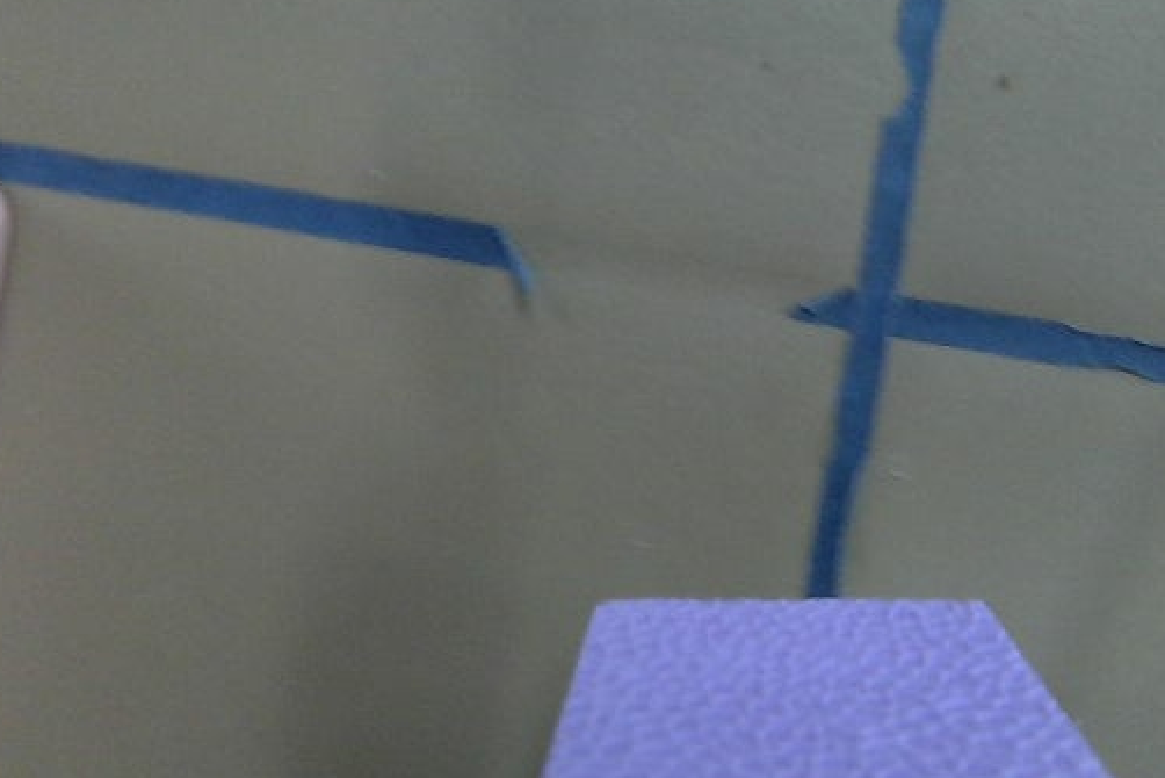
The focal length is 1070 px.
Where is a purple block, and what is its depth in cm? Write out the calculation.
Pixel: (818, 755)
Edges: (551, 755), (1094, 755)
Apparent size = 1094 − 551 = 543 px
True size ≈ 5.4 cm
Depth = focal length × true size / apparent size = 1070 × 5.4 / 543 = 10.6 cm
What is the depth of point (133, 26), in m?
0.26
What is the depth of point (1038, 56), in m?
0.25
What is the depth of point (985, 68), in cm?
24.9
